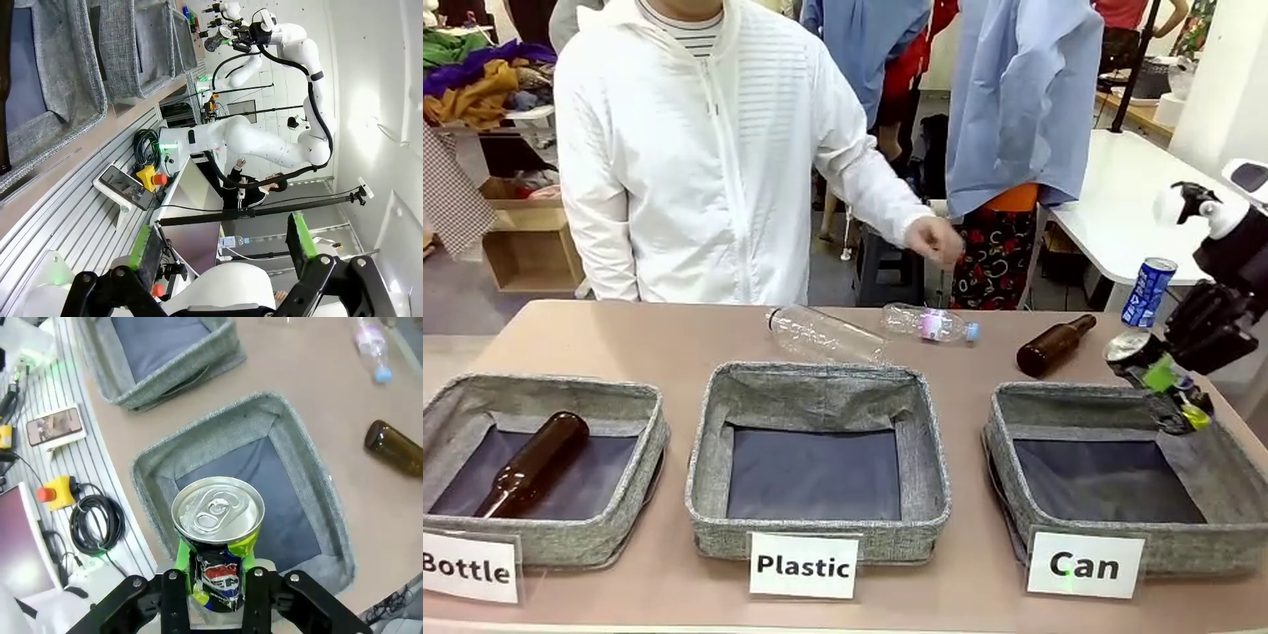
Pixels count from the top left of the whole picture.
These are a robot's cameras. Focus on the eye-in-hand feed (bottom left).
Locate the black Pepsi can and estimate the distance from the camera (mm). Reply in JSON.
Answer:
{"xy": [218, 511], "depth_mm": 125}

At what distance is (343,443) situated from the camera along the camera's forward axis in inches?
13.16

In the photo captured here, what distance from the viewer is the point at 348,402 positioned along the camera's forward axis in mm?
331

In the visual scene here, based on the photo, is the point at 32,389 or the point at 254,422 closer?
the point at 254,422

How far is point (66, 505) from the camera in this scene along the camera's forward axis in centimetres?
51.7

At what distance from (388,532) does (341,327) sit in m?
0.374

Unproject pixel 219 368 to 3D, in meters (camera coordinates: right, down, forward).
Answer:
(0.012, -0.182, 0.357)

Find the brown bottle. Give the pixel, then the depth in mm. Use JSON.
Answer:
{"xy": [397, 453], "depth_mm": 283}

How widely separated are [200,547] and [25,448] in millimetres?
775

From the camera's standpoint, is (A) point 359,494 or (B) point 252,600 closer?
(B) point 252,600

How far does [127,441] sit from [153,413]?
0.066 m

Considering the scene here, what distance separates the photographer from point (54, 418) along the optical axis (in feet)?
1.681

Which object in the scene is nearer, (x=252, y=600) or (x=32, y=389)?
(x=252, y=600)

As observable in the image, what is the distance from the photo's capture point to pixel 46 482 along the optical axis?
57.7 centimetres

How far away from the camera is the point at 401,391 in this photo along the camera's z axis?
1.021ft

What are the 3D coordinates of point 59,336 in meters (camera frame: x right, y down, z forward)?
(-0.523, -0.494, 0.586)

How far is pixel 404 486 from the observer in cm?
31.4

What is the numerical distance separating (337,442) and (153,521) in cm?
29.7

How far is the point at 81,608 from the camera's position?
1.171ft

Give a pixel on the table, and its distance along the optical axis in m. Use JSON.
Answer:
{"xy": [317, 376], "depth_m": 0.339}
